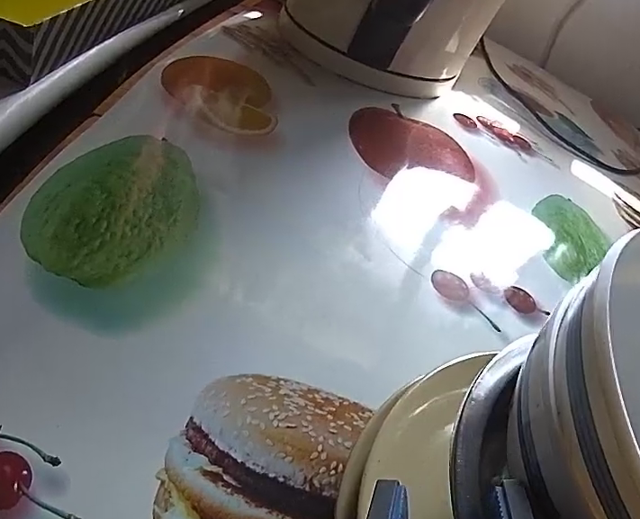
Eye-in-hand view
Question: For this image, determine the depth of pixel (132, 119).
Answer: 264mm.

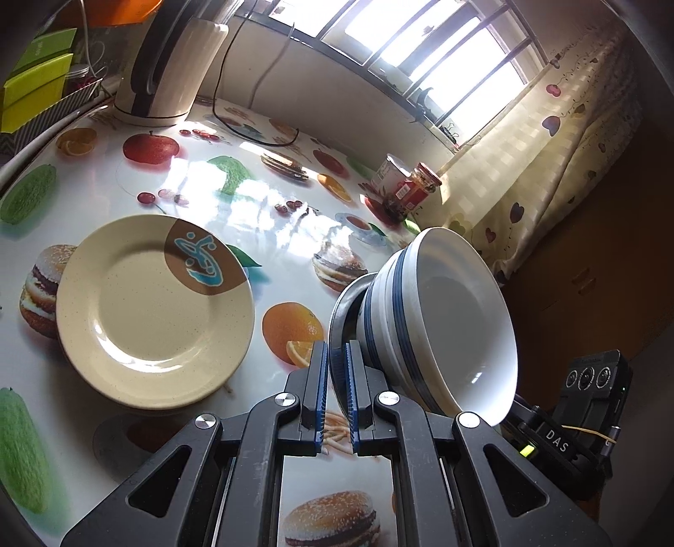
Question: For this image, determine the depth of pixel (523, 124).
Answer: 467mm.

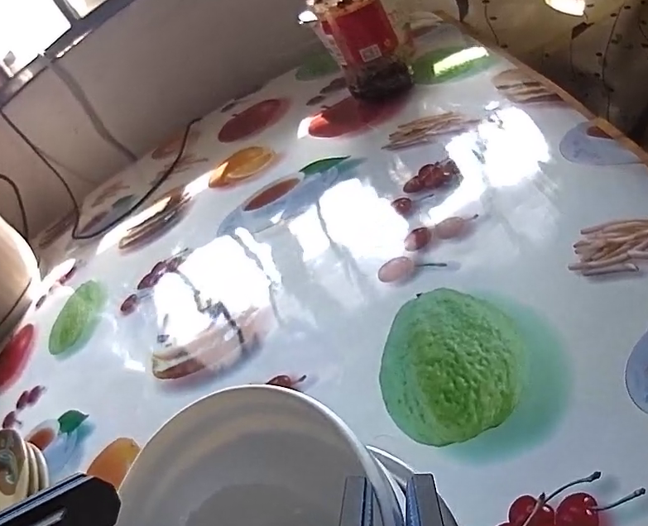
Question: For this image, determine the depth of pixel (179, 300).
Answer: 382mm.

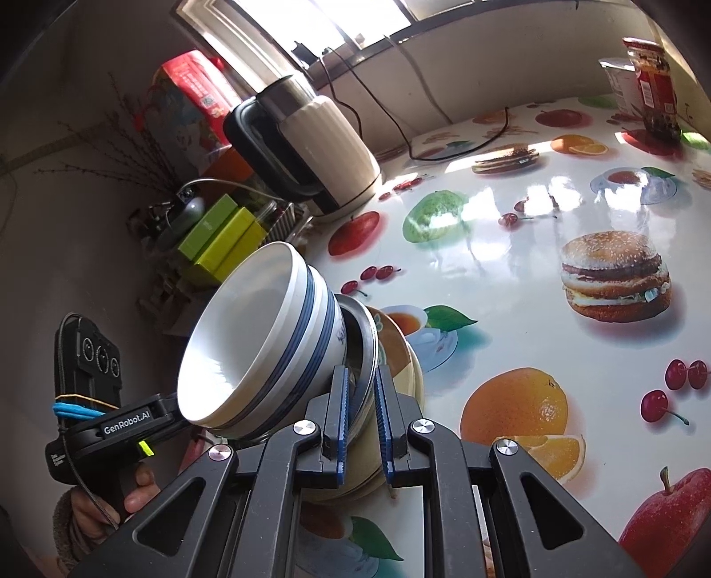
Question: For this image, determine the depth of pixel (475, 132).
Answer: 357mm.

